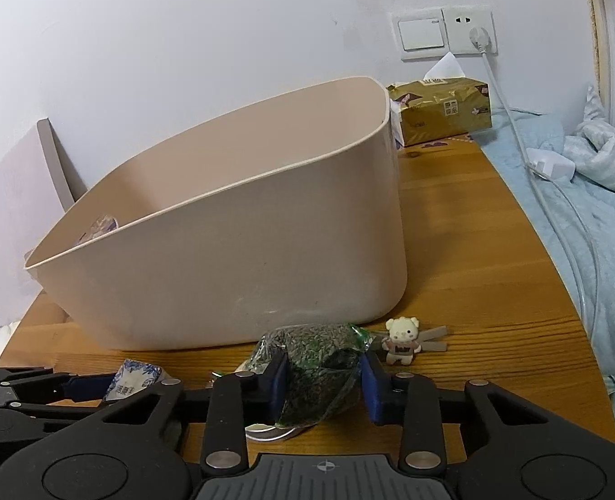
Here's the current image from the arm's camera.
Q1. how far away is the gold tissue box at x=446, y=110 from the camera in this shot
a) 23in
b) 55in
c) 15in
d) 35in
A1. c

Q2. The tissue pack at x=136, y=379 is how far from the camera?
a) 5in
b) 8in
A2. b

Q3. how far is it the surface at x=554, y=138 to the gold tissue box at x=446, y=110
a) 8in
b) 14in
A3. a

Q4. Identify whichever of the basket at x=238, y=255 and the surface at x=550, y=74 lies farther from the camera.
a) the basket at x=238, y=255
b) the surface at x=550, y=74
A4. b

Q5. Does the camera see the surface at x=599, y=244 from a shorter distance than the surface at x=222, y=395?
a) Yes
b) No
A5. b

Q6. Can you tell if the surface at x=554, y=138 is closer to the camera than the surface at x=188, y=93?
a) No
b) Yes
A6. b

